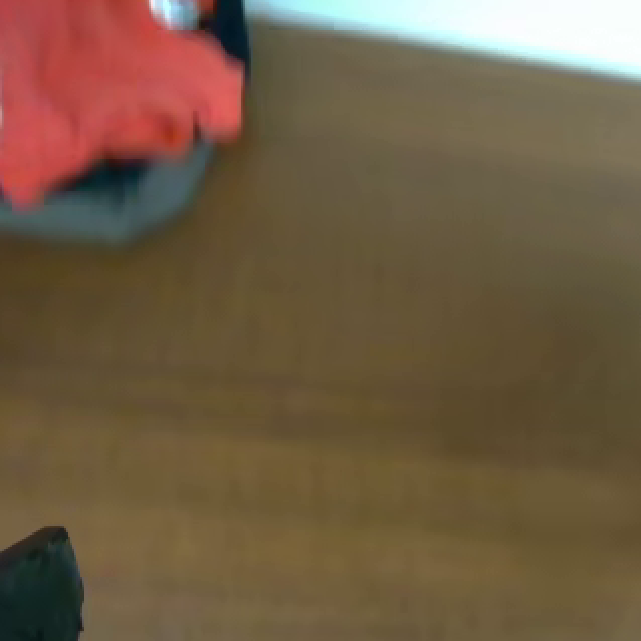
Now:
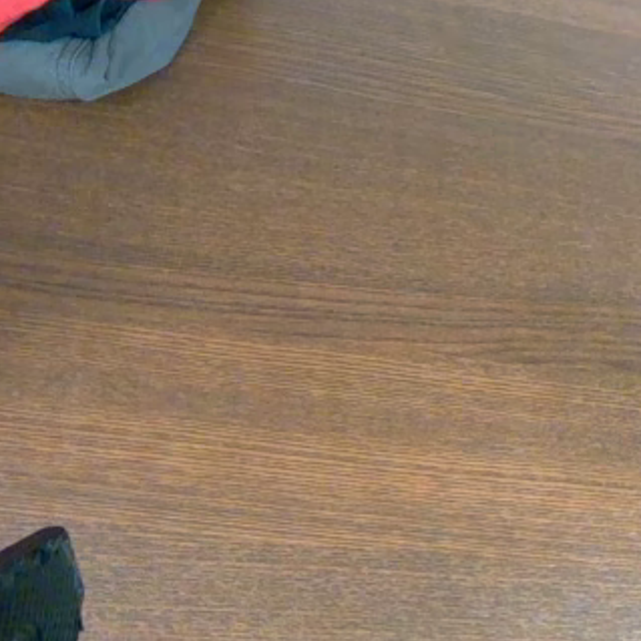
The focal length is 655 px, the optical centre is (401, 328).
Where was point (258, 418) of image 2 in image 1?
[254, 508]
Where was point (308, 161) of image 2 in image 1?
[298, 288]
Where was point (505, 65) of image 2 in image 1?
[464, 201]
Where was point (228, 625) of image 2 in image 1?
out of view
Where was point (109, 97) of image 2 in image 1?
[134, 239]
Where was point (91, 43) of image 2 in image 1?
[120, 198]
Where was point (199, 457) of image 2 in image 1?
[204, 542]
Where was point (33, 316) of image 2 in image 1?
[65, 424]
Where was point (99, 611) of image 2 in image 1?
out of view
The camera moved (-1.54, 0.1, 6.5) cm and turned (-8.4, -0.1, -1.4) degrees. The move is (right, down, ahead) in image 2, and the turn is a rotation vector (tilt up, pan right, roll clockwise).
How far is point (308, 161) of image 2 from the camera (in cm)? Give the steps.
Match in image 1: (298, 288)
Lens distortion: small
With the camera's turn undone = (298, 288) rotated by (8.4, 0.1, 1.4) degrees = (299, 187)
Shift in y = 187 - 161 = 26 px
Pixels from centre = 187 - 328 = -141 px
Depth = (focal length · move down - pixels from centre · move ahead) / shift = (655 · 0.1 - (-141) · 6.5) / 26 = (65.5 - (-916.5)) / 26 = 982 / 26 = 37.8 cm
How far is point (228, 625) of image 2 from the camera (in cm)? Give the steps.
Match in image 1: out of view, so can't triangulate
Estimated depth ≈ 27.4 cm
